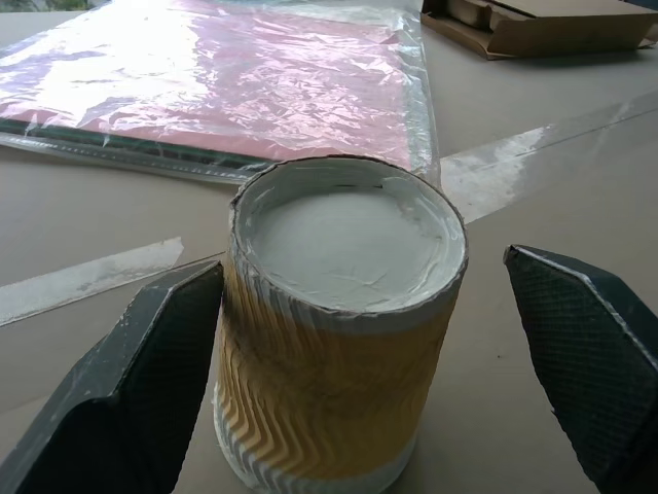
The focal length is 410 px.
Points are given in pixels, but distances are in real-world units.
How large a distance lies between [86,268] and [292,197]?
112mm

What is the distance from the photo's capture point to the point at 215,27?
0.37 metres

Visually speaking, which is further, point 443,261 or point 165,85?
point 165,85

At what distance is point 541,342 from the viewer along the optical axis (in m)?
0.08

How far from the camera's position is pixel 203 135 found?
0.735 feet

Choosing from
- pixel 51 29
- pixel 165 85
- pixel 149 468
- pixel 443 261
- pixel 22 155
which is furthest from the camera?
pixel 51 29

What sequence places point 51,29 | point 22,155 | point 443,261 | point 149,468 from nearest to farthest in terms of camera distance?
point 149,468 < point 443,261 < point 22,155 < point 51,29

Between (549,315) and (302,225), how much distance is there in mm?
54

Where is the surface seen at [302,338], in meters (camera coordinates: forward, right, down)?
(0.074, -0.005, 0.016)

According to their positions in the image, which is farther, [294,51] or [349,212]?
[294,51]

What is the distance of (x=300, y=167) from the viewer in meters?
0.10

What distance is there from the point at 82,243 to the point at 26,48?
22.2 cm

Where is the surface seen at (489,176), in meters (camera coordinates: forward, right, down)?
(0.261, 0.104, -0.046)

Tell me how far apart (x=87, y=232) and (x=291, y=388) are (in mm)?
142

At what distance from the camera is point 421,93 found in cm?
30.8

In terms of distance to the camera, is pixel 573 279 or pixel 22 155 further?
pixel 22 155

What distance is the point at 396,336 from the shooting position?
7.5 centimetres

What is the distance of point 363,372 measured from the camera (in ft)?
0.25

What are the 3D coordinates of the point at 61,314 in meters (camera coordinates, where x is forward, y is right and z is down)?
(0.144, -0.096, 0.024)

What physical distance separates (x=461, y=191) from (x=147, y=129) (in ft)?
0.60

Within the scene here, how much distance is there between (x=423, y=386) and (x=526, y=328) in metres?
0.03

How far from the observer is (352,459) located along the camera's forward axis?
0.09m

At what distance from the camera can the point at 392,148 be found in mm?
236
